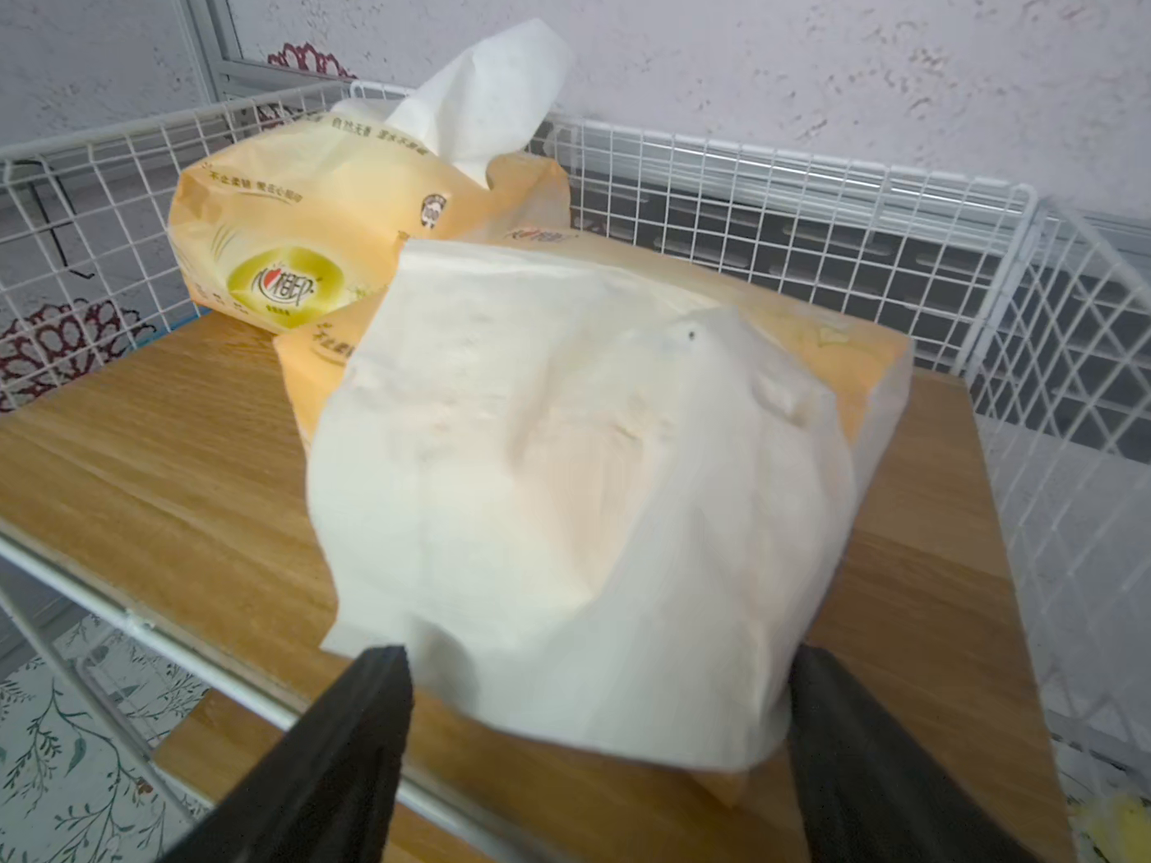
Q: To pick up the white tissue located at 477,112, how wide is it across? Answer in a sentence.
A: The true width of the white tissue located at 477,112 is 41 mm.
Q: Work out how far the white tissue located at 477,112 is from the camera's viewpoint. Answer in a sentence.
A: The image puts the white tissue located at 477,112 at a depth of 214 mm.
